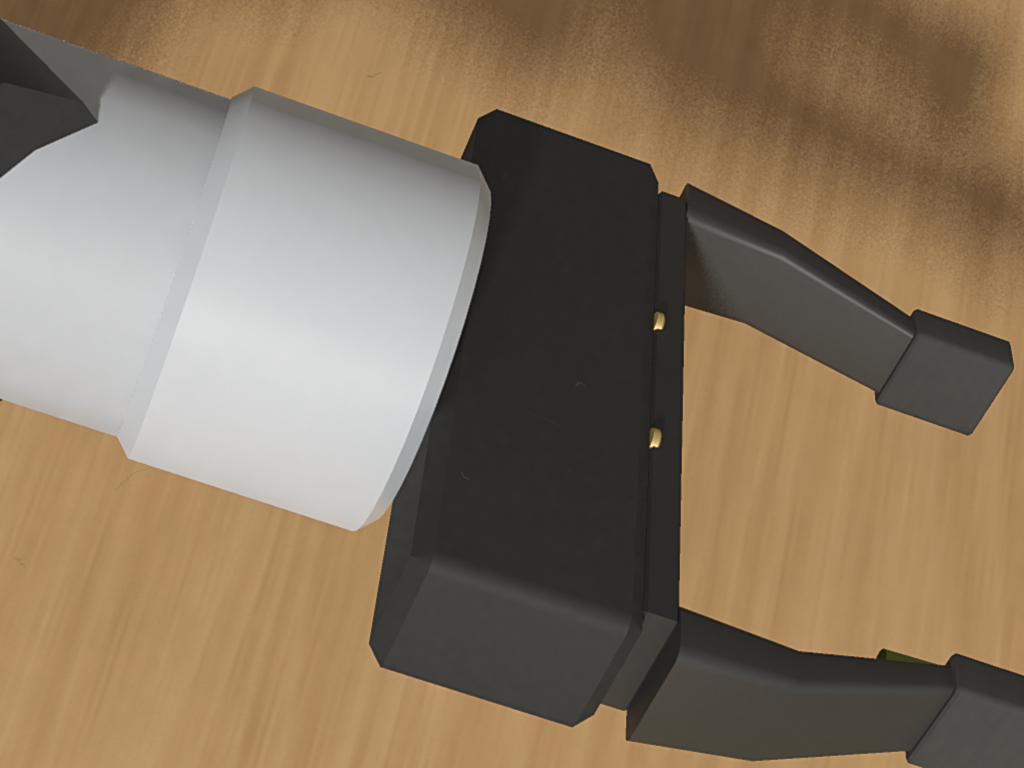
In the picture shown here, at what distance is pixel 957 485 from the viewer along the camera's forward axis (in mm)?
619

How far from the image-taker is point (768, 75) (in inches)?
27.39

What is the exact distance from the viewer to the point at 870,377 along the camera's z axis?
47.3 cm

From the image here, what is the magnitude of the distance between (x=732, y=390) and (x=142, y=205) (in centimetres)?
28.6

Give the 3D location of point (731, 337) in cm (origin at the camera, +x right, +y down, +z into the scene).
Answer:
(6.0, -1.3, 64.6)

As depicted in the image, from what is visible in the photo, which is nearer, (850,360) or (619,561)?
(619,561)

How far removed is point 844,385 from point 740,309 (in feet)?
0.55

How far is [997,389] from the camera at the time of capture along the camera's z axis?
0.47m

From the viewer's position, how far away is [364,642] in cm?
60.0

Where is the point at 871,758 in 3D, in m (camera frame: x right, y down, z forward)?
(0.088, 0.092, 0.578)

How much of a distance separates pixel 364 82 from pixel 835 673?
36.2 centimetres

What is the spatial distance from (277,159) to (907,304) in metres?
0.30

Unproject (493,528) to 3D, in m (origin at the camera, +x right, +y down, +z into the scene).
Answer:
(-0.003, 0.023, 0.368)

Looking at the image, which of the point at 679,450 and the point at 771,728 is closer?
the point at 771,728

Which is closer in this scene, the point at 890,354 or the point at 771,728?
the point at 771,728

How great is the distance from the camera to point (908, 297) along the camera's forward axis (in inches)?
25.65

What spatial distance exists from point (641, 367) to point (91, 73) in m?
0.11

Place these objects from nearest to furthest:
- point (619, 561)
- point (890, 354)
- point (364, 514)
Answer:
point (619, 561) → point (364, 514) → point (890, 354)

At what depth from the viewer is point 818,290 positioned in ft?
1.53

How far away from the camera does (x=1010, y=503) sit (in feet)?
2.02

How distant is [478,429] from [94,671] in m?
0.24

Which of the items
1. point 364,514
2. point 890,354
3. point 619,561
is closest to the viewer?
point 619,561

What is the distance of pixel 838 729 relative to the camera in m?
0.38
